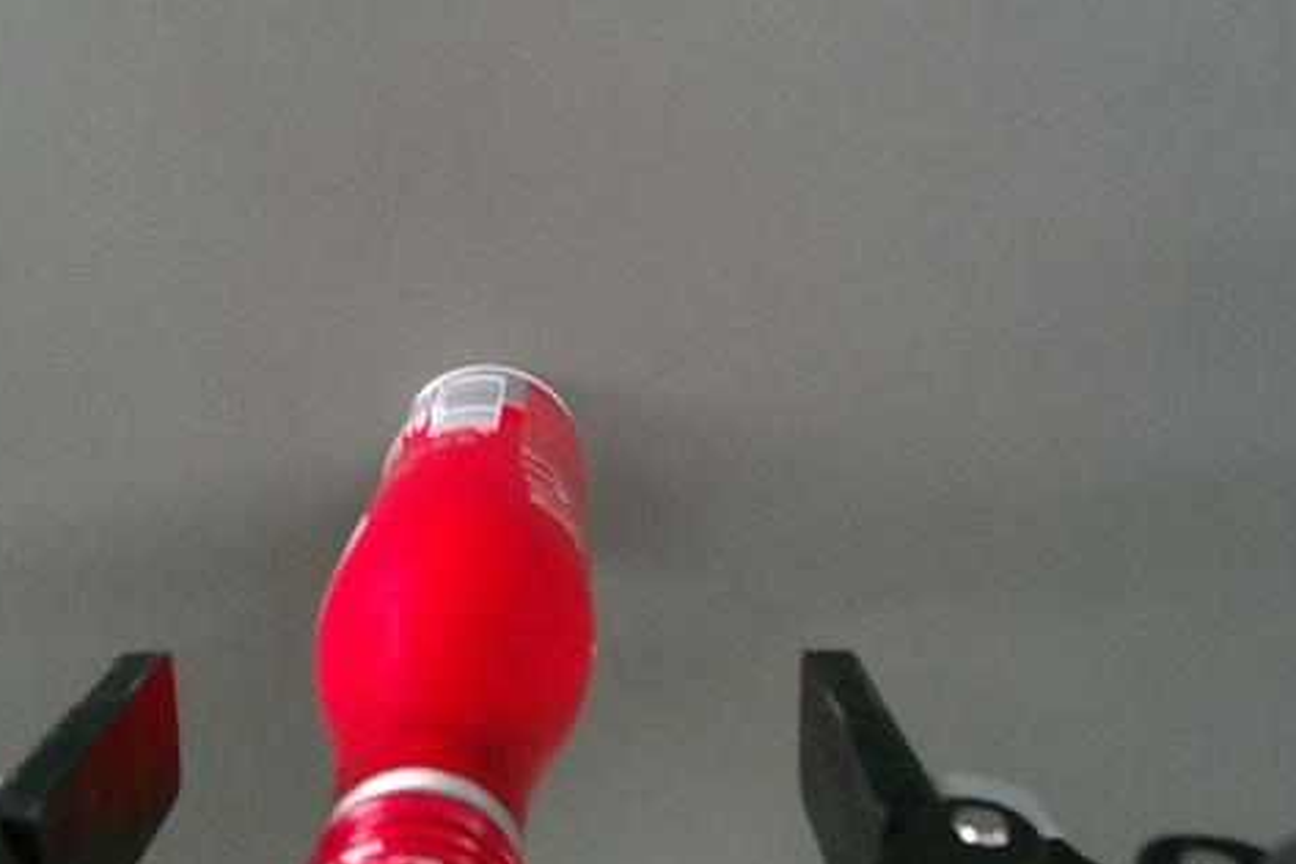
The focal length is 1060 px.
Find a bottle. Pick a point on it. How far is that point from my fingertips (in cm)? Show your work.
Where the fingertips would meet: pixel (477, 671), depth ≈ 15.5 cm
Bottle: pixel (455, 634), depth ≈ 16.9 cm
Forward = object depth - fingertip depth = 16.9 - 15.5 = 1.4 cm
Right of the fingertips ≈ -0.4 cm
Down from the fingertips ≈ -0.1 cm
Distance = sqrt(forward^2 + right^2 + down^2) = sqrt(1.4^2 + (-0.4)^2 + (-0.1)^2) = 1.5 cm
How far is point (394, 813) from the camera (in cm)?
13.2
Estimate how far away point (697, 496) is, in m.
0.31
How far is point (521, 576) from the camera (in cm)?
18.4
